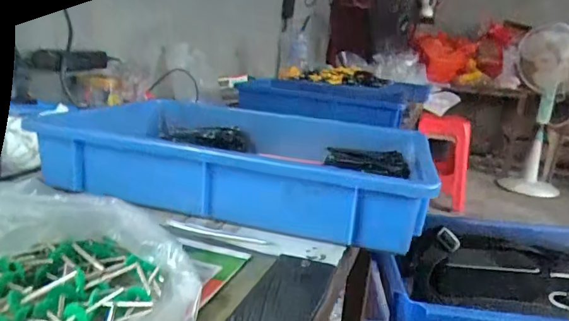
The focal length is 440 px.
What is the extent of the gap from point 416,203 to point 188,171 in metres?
0.226

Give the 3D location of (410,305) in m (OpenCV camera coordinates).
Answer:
(0.131, 0.151, 0.462)

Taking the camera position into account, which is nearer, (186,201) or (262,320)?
(262,320)

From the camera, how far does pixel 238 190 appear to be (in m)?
0.447

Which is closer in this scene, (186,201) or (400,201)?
(400,201)

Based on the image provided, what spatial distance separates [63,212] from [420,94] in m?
2.012

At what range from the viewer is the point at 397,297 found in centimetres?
47.7

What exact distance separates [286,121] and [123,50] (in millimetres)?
920

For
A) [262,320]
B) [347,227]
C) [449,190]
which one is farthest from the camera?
[449,190]

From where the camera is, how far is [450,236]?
614 millimetres

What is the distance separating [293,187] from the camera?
1.387ft

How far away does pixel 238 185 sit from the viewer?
44.4cm

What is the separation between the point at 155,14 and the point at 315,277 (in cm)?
125.8

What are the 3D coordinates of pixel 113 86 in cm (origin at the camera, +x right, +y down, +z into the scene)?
(-33.0, -14.3, 85.6)

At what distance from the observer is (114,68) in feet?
3.329

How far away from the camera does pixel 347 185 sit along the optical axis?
398mm

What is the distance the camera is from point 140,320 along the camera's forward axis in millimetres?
266

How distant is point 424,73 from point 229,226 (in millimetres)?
2023

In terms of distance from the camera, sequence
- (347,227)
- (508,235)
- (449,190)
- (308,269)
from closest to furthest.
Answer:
(308,269) → (347,227) → (508,235) → (449,190)

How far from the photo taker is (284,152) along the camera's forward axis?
2.468ft

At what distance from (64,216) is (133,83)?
2.261 ft

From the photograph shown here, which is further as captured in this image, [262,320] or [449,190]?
[449,190]

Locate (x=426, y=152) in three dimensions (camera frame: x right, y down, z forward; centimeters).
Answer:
(20.1, -1.1, 62.9)
